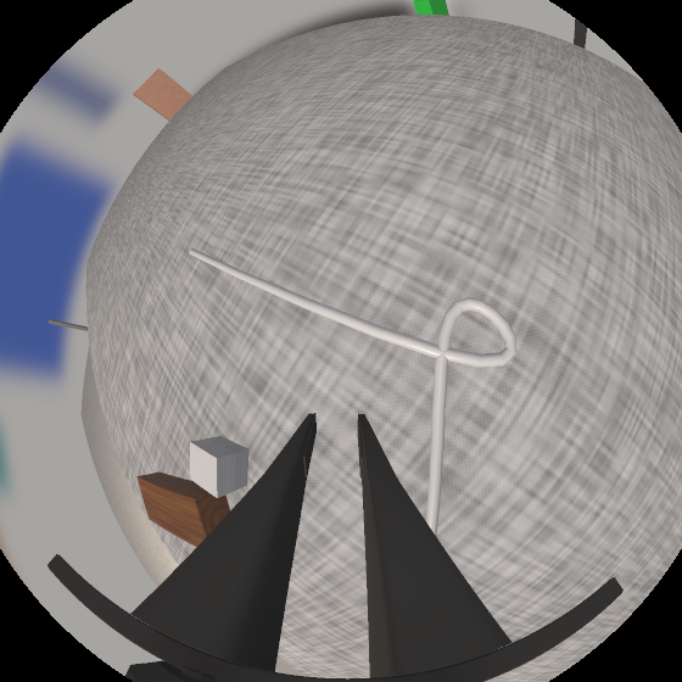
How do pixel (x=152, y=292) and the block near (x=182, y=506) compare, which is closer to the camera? The block near (x=182, y=506).
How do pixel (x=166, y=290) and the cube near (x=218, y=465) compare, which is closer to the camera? The cube near (x=218, y=465).
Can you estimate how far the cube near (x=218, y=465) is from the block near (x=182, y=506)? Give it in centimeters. 6.4 cm.
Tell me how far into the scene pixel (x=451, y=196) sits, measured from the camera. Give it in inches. 4.4 in.
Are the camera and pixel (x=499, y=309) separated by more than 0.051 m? Yes.
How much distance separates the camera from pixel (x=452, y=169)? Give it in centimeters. 11.3 cm.
